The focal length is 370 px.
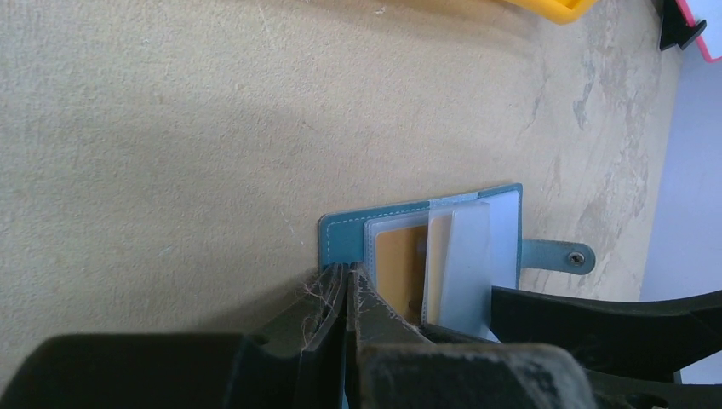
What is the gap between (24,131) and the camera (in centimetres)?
8.6

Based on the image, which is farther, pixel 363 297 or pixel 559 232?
pixel 559 232

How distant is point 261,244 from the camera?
131 mm

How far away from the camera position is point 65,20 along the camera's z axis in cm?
8.8

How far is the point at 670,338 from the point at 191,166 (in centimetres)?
19.7

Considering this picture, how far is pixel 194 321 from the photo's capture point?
0.118 meters

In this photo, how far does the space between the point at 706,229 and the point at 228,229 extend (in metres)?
0.659

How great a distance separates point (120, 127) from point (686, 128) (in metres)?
0.697

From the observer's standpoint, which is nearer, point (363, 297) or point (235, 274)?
point (363, 297)

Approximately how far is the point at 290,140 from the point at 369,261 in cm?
6.3

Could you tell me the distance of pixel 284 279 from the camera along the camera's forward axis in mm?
139

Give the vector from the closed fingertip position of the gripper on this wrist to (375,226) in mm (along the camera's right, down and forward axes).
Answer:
(12, -17, 14)

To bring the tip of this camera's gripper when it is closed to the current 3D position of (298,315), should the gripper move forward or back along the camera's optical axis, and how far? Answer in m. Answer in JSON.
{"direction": "back", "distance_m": 0.061}

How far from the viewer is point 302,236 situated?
0.141 metres

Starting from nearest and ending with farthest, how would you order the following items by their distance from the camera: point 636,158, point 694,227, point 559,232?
point 559,232
point 636,158
point 694,227

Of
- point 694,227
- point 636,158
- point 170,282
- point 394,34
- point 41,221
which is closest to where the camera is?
point 41,221

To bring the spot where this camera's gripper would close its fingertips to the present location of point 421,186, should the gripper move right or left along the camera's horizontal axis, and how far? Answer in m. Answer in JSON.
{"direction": "right", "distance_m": 0.035}

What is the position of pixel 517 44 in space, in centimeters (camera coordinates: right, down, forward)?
(9.4, -10.1, 22.6)

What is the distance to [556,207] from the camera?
0.980 ft

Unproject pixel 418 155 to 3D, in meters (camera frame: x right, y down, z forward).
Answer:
(0.025, -0.026, 0.179)

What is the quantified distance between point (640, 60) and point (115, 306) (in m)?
0.511

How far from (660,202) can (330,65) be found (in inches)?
24.37

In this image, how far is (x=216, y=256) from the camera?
12.1cm

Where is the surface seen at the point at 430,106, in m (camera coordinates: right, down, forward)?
(0.031, -0.050, 0.180)

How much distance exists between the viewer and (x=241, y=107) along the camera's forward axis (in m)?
0.119

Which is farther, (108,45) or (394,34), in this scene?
(394,34)

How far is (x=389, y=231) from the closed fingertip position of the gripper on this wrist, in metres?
0.030
